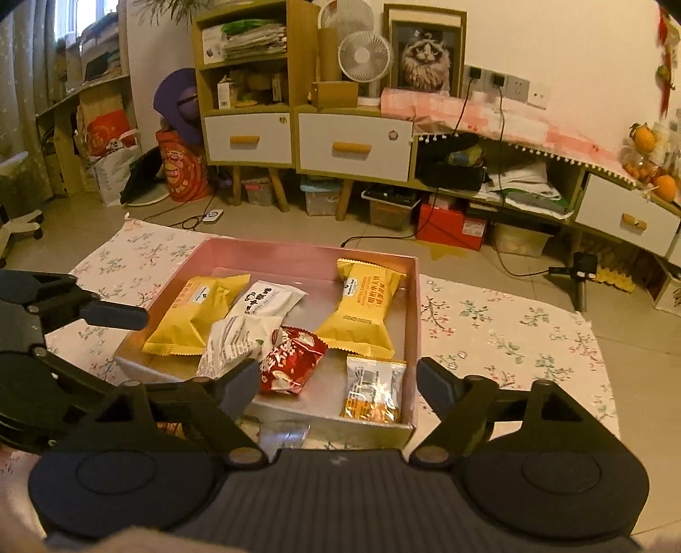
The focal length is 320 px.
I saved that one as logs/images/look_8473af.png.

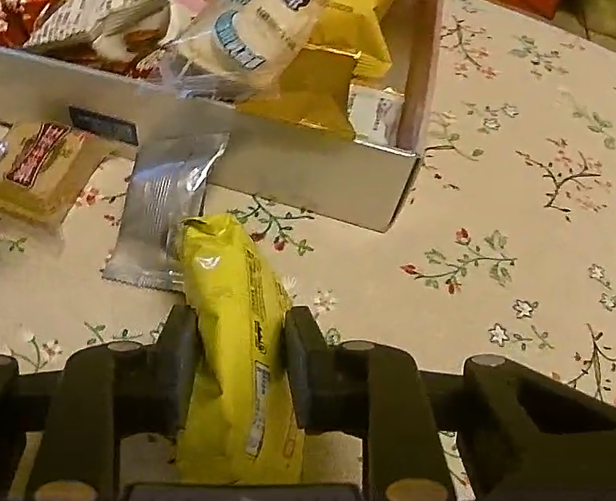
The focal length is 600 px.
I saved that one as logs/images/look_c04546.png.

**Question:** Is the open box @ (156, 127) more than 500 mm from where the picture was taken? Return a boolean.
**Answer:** False

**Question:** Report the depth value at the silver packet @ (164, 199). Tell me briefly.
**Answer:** Depth: 210 mm.

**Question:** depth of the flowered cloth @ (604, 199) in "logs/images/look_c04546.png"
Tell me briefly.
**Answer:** That's 280 mm.

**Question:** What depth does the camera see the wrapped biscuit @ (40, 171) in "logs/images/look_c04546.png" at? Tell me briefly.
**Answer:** Around 212 mm.

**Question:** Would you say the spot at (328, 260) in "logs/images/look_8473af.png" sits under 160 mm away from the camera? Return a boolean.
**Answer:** False

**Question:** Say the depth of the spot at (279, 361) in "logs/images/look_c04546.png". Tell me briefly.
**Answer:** The spot at (279, 361) in "logs/images/look_c04546.png" sits about 133 mm away.

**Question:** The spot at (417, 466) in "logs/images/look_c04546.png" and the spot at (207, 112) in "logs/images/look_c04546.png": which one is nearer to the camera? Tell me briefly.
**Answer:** The nearer one is the spot at (417, 466) in "logs/images/look_c04546.png".

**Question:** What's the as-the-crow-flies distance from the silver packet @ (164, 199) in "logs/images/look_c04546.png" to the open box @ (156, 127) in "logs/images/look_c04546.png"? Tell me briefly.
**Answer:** Straight line: 35 mm.

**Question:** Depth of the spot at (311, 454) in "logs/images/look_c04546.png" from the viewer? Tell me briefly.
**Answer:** Looks like 192 mm.

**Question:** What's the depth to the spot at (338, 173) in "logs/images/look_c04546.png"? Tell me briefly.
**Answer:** Its depth is about 225 mm.

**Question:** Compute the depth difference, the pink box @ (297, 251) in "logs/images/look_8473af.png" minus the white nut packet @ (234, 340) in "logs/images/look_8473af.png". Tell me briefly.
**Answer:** The pink box @ (297, 251) in "logs/images/look_8473af.png" is farther by 126 mm.

